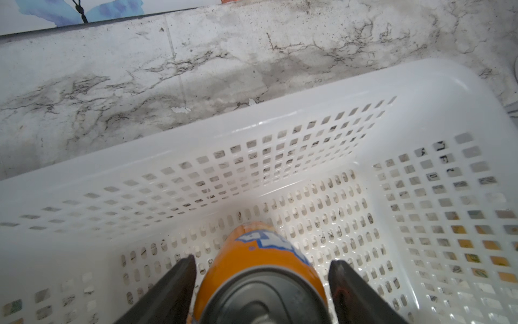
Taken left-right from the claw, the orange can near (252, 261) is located 4 mm left.
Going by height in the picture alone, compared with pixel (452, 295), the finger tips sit higher.
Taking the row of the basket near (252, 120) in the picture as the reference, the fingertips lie below it.
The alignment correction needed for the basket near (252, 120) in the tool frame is 5 mm left and 63 mm up.
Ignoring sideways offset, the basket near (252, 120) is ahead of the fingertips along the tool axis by 40 mm.
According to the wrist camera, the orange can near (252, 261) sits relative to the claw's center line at 20 mm up.
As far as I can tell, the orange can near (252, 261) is 77 mm from the camera.
